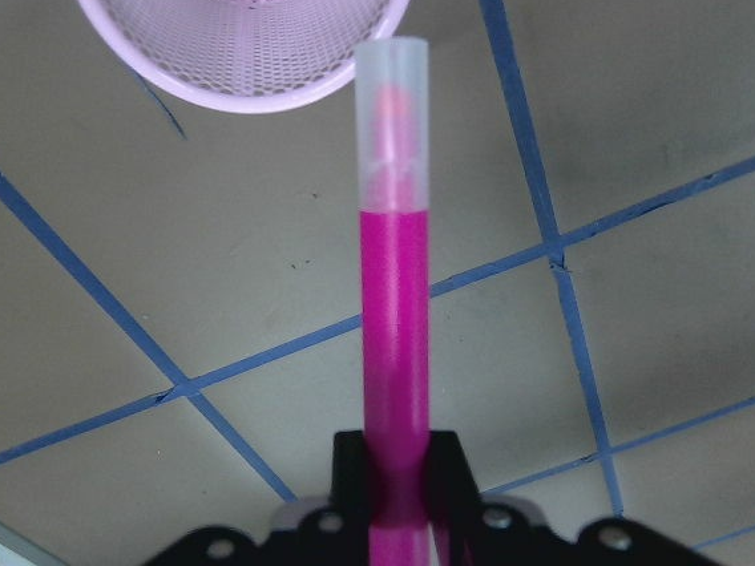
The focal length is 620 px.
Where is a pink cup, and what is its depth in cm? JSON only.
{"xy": [242, 8], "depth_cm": 23.6}
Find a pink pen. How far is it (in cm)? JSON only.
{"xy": [396, 288], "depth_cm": 13.7}
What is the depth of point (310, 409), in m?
0.421
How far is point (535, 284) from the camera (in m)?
0.378
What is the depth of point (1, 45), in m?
0.254
